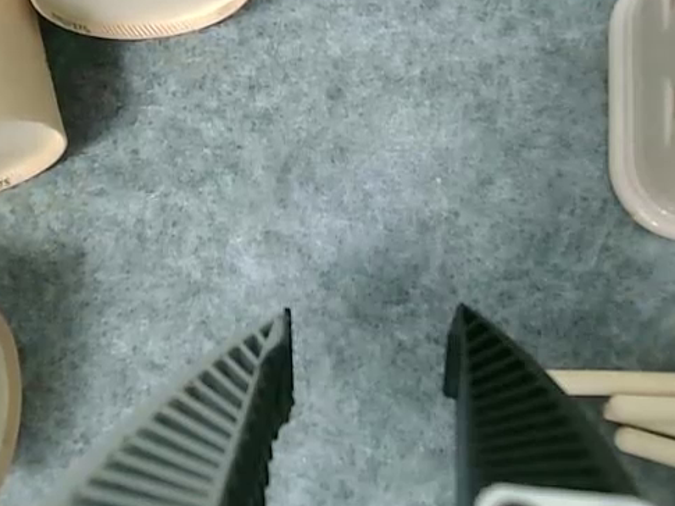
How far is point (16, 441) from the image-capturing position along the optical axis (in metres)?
0.16

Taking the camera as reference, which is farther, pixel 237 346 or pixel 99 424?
pixel 99 424

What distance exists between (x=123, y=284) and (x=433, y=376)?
0.271ft

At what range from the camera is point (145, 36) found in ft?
0.55

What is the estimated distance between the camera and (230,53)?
16.2 cm

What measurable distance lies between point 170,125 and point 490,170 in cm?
8.2

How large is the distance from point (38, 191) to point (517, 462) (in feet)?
0.45

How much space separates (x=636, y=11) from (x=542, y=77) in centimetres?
2.8

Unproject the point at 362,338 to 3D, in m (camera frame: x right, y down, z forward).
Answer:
(0.006, 0.021, 0.157)

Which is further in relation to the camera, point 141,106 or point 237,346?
point 141,106

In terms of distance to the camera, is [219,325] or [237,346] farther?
[219,325]

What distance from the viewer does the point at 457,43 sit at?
0.16 metres

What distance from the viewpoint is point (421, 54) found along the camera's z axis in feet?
0.52

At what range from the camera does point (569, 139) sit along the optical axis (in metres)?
0.16

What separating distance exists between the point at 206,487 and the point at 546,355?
0.10 meters

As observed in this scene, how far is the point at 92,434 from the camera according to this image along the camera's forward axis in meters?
0.17

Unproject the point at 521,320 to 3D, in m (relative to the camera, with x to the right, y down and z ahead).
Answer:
(0.045, 0.017, 0.156)

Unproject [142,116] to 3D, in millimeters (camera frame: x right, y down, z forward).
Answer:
(-51, -36, 165)

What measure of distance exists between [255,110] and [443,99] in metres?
0.05

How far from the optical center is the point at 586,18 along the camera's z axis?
6.05 inches

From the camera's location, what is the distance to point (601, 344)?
0.15 metres
